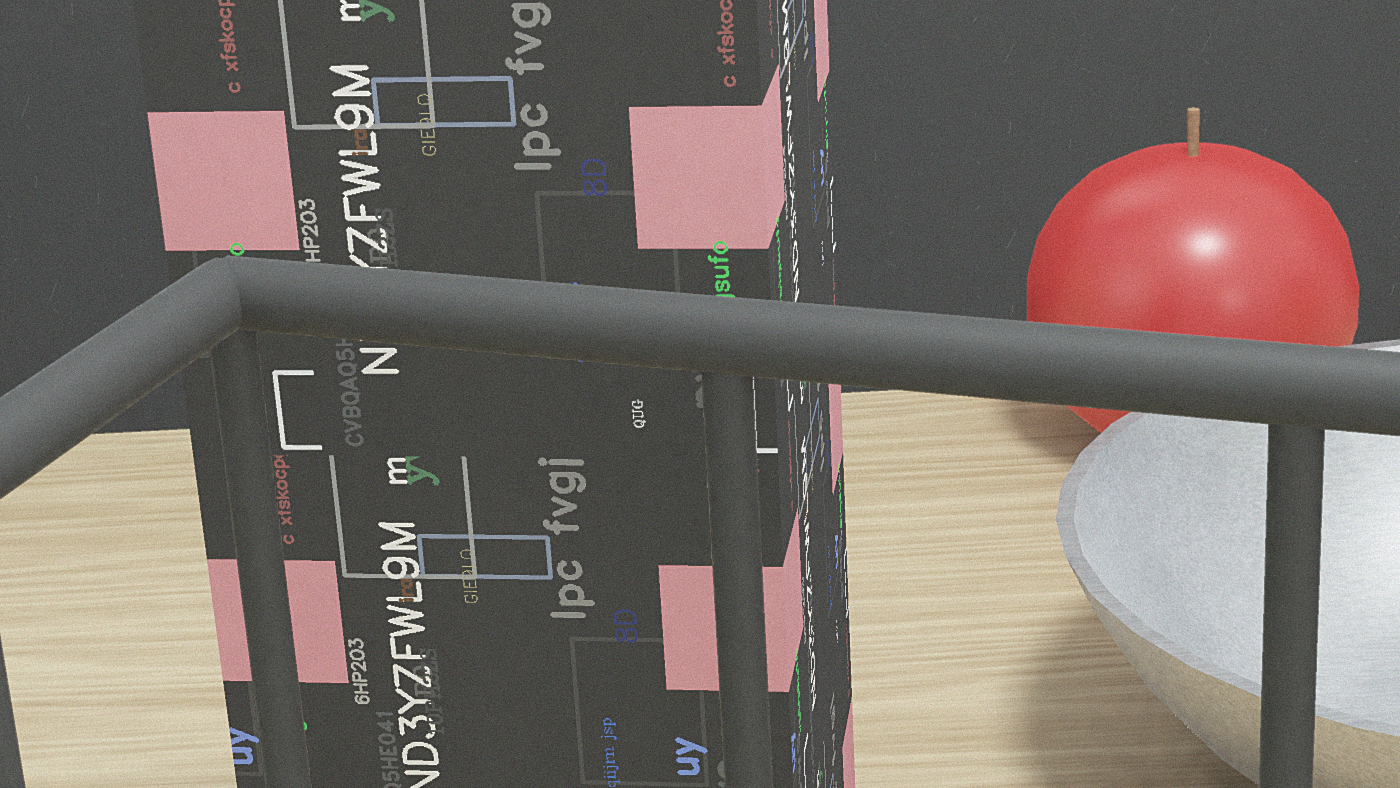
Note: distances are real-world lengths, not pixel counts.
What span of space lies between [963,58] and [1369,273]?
0.160 metres

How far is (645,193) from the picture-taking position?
312mm

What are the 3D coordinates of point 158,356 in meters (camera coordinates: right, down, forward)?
(-0.048, -0.003, 0.250)

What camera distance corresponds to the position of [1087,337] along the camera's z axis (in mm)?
235

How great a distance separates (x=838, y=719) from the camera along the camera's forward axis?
0.394m

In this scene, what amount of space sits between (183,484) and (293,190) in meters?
0.328

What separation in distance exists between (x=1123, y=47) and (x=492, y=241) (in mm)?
632

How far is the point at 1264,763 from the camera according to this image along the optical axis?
9.61 inches

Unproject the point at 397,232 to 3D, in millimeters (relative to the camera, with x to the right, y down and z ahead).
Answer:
(-34, -18, 318)

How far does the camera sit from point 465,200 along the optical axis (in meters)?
0.315

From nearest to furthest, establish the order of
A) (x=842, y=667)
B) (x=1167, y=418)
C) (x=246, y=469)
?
1. (x=246, y=469)
2. (x=842, y=667)
3. (x=1167, y=418)

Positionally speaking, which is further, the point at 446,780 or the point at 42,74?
the point at 42,74

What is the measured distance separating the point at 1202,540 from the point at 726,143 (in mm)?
238

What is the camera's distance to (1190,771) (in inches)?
19.48

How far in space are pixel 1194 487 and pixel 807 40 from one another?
0.201 meters

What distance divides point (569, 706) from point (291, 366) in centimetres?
5.3

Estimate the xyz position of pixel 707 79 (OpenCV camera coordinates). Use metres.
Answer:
(0.001, -0.034, 0.306)

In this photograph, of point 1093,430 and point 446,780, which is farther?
point 1093,430

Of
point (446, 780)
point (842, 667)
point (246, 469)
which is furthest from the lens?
point (842, 667)

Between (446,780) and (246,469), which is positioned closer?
(246,469)

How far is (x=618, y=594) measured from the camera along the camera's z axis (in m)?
0.332

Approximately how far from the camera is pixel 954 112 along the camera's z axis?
92.8 centimetres

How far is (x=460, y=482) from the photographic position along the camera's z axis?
1.080 feet
